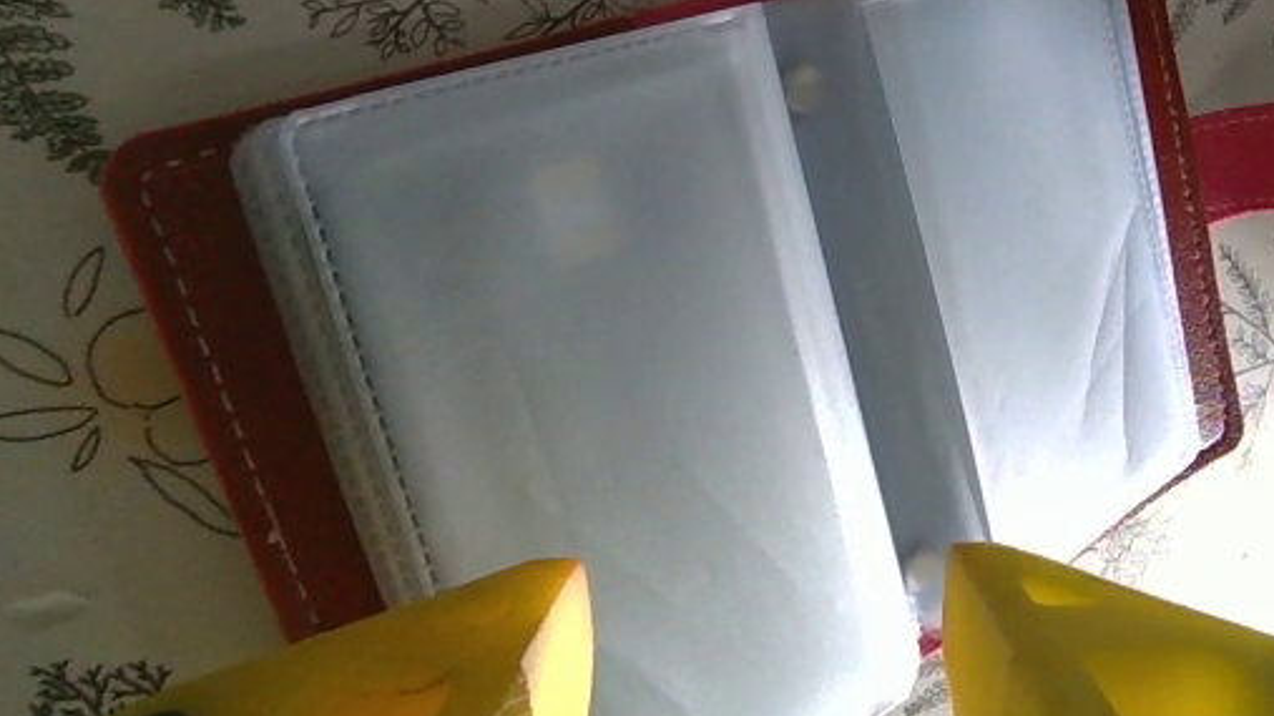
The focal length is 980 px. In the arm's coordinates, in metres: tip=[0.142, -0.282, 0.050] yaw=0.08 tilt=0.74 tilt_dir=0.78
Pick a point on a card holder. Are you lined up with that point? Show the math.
Card holder: at (692, 390)
Where the gripper would land, going straight down: (660, 543)
Gap right in the picture ≈ 0.004 m
Gap up in the picture ≈ 0.017 m
Picture right, in the arm's axes = (cos(yaw), sin(yaw)) = (cos(0.08), sin(0.08)) = (0.997, 0.080)
Picture up, in the arm's axes = (-sin(yaw), cos(yaw)) = (-0.080, 0.997)
Move = gap right × picture right + gap up × picture up = 0.004 × (0.997, 0.080) + 0.017 × (-0.080, 0.997) = (0.003, 0.017) m
Target = tip + move = (0.142, -0.282) + (0.003, 0.017) = (0.145, -0.265) m
Length of the move = √(0.003² + 0.017²) = 0.017 m
Lined up (within 0.02 m)? 0.017 < 0.02, so yes
